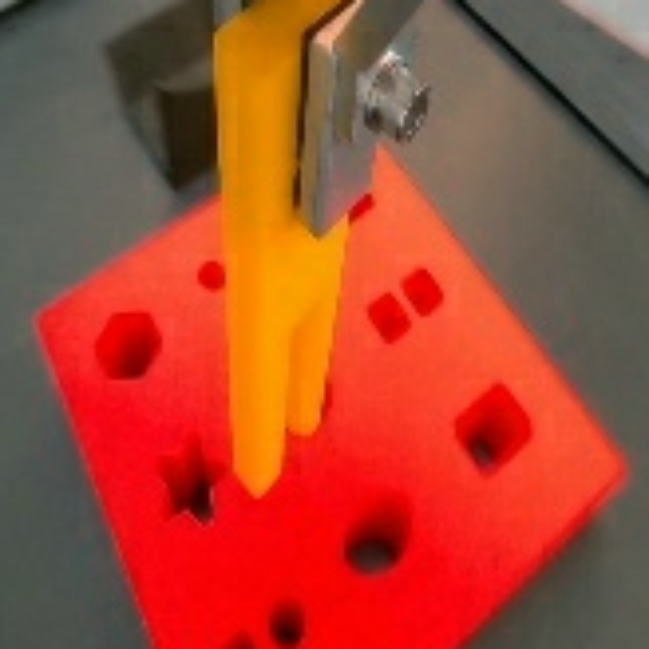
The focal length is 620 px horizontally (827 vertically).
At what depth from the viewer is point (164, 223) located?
436 millimetres

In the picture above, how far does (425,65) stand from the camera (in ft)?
1.70

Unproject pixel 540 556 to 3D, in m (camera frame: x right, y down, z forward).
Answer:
(0.100, 0.081, 0.305)

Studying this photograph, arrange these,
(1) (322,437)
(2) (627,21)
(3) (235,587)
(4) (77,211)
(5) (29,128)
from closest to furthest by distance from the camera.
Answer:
(2) (627,21), (3) (235,587), (1) (322,437), (4) (77,211), (5) (29,128)

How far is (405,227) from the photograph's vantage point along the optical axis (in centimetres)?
38.1

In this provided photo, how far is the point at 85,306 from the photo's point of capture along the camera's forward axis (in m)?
0.34

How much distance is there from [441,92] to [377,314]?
20.6cm

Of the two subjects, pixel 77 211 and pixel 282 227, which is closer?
pixel 282 227

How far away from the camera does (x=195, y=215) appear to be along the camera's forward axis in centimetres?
37.6

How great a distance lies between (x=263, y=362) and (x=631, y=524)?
278 mm

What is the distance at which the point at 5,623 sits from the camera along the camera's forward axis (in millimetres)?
319

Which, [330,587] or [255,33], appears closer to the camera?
[255,33]

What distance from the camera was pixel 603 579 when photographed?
0.35 metres

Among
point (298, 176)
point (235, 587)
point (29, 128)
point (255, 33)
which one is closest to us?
point (255, 33)

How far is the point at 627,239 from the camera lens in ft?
1.48

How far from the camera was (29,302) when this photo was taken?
1.318 ft

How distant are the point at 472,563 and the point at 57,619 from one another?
0.21 metres

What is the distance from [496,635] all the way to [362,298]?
15.0cm

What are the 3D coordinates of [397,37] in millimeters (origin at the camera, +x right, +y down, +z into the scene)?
(12, -37, 106)

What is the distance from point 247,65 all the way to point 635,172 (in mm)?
445

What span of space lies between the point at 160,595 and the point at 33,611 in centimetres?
9.2

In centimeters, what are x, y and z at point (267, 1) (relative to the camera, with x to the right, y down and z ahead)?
(-1.1, -4.7, 11.7)

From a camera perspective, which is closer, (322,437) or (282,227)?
(282,227)
